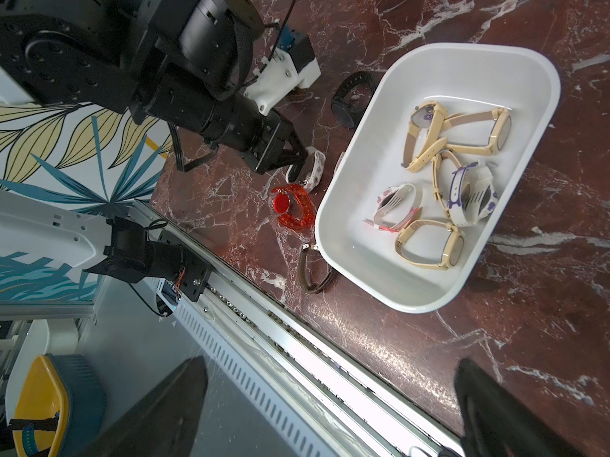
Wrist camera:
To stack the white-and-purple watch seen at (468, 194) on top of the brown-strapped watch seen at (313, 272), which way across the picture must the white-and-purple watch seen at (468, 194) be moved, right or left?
Left
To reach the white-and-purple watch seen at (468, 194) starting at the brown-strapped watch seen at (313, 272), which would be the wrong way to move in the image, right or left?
Left
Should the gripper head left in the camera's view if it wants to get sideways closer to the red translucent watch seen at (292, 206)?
Yes
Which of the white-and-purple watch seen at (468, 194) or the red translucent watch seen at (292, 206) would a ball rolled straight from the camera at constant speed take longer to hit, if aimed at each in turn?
The red translucent watch
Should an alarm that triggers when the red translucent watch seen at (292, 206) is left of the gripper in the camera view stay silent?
No
